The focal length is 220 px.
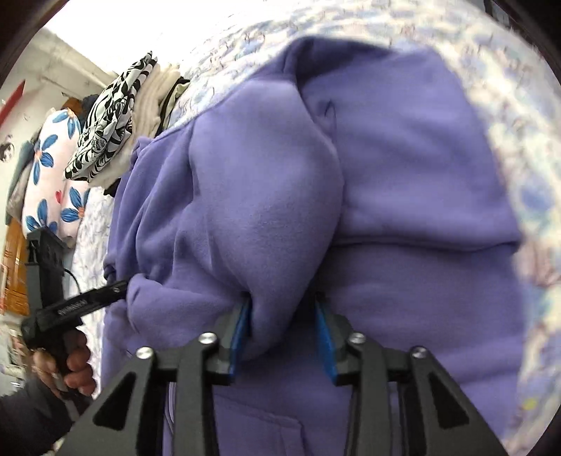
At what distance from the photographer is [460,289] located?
82mm

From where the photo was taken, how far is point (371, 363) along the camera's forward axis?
0.062 m

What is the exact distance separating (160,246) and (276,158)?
139 mm

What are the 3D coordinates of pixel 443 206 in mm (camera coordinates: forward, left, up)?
(96, -92, 20)

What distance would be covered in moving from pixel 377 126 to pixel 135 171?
0.270 meters

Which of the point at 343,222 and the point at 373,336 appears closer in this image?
the point at 373,336

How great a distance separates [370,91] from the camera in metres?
0.138

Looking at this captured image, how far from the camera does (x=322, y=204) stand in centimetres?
11.1

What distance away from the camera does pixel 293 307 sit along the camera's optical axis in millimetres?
112

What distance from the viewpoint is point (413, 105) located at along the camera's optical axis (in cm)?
11.7

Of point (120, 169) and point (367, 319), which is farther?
point (120, 169)

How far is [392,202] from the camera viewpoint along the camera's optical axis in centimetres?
11.3

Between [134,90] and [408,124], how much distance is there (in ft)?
1.482

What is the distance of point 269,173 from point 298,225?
0.036 m

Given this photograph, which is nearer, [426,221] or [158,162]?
[426,221]

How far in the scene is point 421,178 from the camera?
0.107 meters

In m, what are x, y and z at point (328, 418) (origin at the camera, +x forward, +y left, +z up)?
(0.092, -0.028, -0.104)
